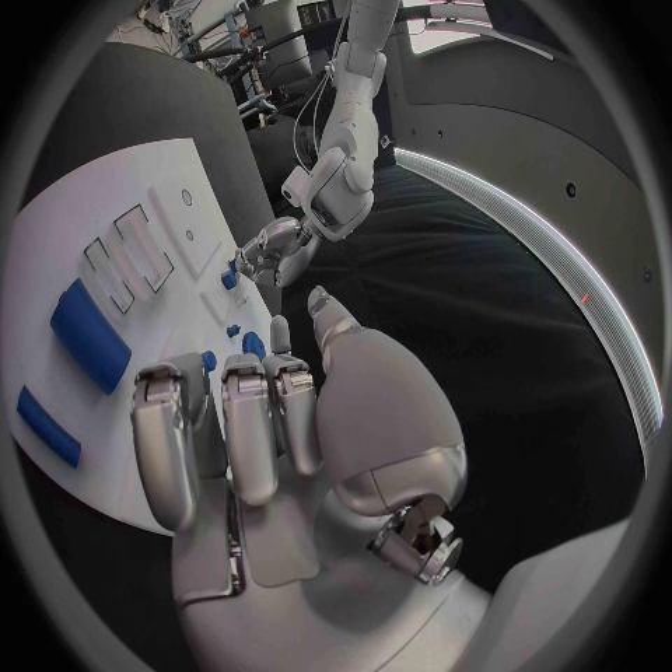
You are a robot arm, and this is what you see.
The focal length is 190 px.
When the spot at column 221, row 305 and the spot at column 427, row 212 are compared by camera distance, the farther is the spot at column 427, row 212.
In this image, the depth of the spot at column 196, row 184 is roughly 22.2 cm.
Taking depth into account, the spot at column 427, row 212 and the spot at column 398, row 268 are 78.3 cm apart.
